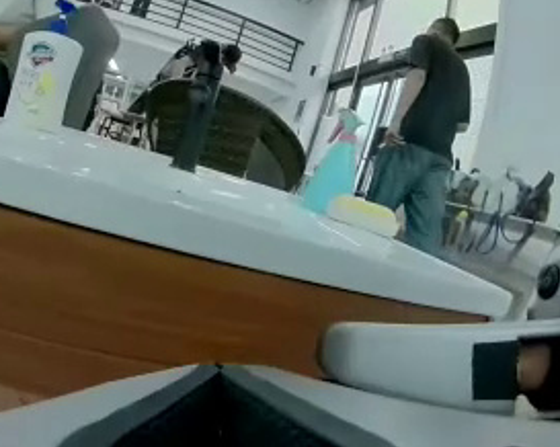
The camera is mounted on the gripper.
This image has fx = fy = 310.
camera-nearest of the spot at column 501, row 216 and the spot at column 446, row 5: the spot at column 501, row 216
direct distance the spot at column 446, row 5–the spot at column 501, row 216: 3.26m
estimated depth of the spot at column 394, row 78: 3.93m
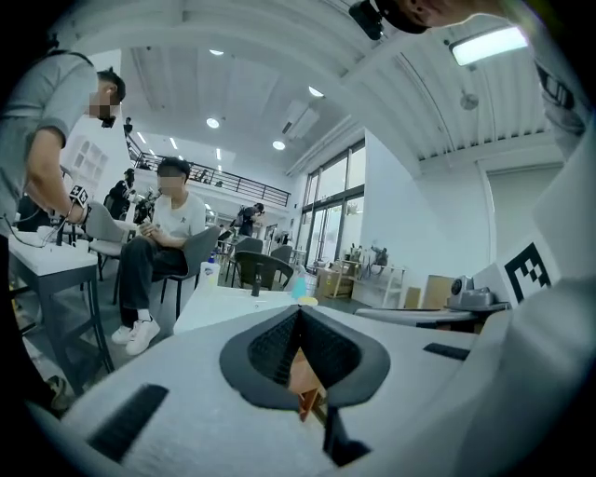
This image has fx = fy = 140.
camera-nearest of the spot at column 277, row 252 and the spot at column 205, row 309: the spot at column 205, row 309
direct distance the spot at column 205, row 309–the spot at column 194, row 313: 0.05m
estimated depth of the spot at column 194, row 313: 0.39m
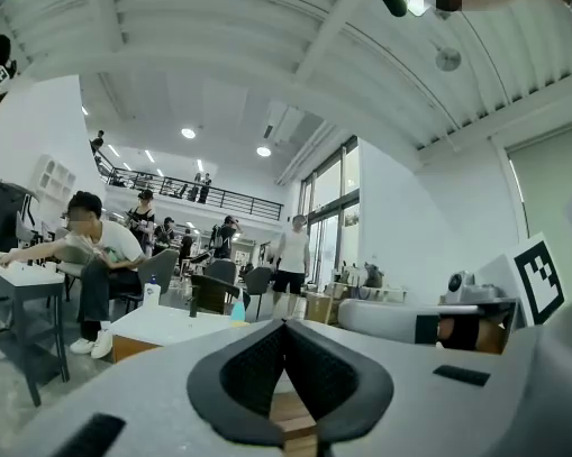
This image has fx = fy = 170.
camera-nearest of the spot at column 261, row 167 and the spot at column 179, row 335: the spot at column 179, row 335
direct distance the spot at column 357, row 182–the spot at column 179, row 335: 4.05m
estimated depth of the spot at column 180, row 117: 4.59m
